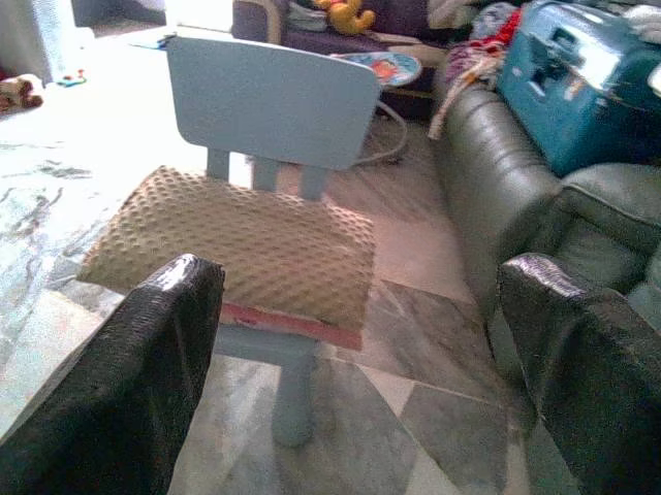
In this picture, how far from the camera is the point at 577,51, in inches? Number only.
35.8
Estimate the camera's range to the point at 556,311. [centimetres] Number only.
8.1
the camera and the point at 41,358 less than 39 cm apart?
No
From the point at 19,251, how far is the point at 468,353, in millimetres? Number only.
1256
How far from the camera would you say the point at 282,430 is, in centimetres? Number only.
83.8
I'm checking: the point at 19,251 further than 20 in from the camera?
Yes
